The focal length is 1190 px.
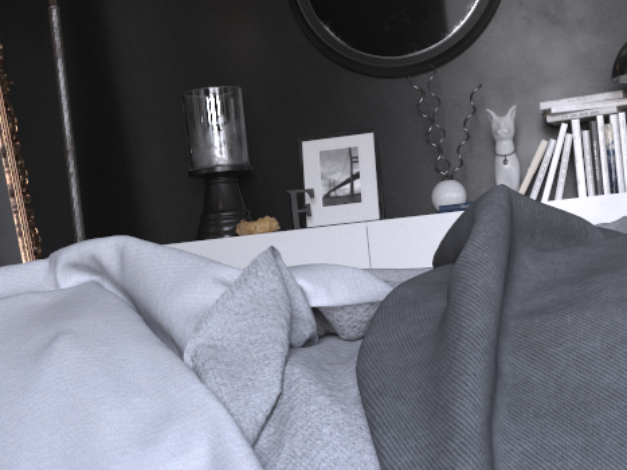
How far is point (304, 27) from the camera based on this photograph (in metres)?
5.04

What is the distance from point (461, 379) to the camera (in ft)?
3.54

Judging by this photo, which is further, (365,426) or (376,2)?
(376,2)

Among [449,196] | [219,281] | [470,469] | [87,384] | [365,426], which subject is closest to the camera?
[470,469]

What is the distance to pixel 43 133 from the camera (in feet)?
17.2

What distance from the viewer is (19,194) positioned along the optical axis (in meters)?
4.58

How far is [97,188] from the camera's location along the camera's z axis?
17.2ft

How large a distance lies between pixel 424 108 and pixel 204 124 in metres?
0.91

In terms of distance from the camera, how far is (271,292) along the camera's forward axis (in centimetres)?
139

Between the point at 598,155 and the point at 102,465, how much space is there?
11.9 ft

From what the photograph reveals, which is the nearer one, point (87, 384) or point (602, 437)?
point (602, 437)

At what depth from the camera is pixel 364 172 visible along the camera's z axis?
16.3 feet

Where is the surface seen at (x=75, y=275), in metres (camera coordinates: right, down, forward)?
(-0.33, 0.06, 1.65)

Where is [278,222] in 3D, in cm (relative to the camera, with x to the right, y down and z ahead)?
(-15, -5, 510)

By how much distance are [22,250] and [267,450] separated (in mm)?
3545

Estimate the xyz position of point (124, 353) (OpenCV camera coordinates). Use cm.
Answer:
(-21, 13, 131)

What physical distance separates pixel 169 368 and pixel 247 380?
86 millimetres

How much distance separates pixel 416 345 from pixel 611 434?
0.81ft

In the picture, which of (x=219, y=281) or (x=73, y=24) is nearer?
(x=219, y=281)

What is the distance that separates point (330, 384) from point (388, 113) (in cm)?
384

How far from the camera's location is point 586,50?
487 cm

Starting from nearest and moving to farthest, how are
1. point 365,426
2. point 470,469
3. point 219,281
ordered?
point 470,469
point 365,426
point 219,281

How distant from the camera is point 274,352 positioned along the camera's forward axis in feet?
4.16
